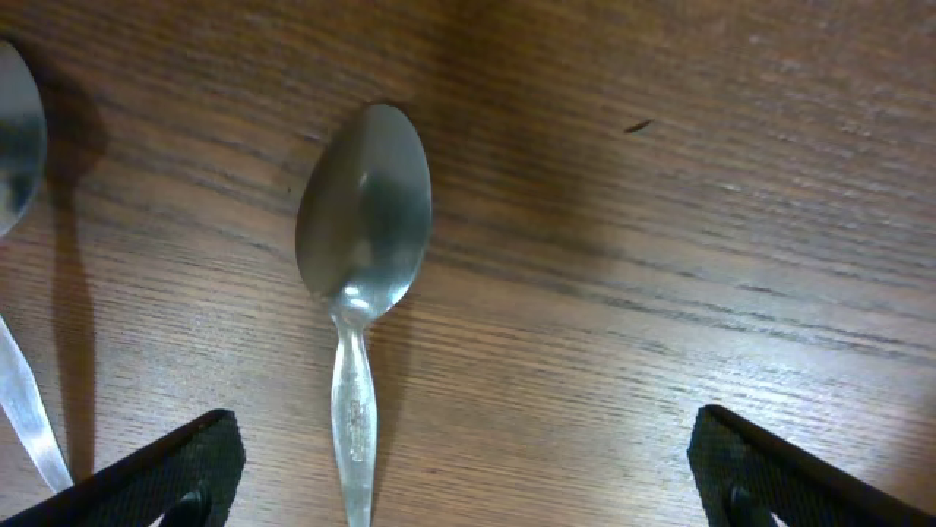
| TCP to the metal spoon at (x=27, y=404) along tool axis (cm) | 2.9 |
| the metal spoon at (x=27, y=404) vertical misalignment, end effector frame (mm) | down by 20 |
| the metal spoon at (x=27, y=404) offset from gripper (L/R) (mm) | left by 122 |
